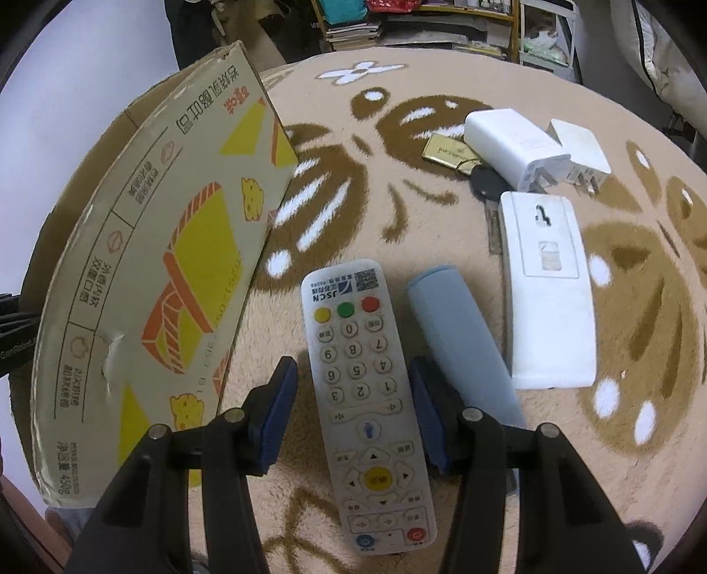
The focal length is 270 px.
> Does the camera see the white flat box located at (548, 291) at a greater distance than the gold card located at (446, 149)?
No
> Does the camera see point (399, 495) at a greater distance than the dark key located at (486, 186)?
No
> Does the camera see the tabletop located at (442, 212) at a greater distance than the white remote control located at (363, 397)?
Yes
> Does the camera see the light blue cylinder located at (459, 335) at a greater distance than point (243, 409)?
Yes
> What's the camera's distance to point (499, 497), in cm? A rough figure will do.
4
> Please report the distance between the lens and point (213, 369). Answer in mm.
132
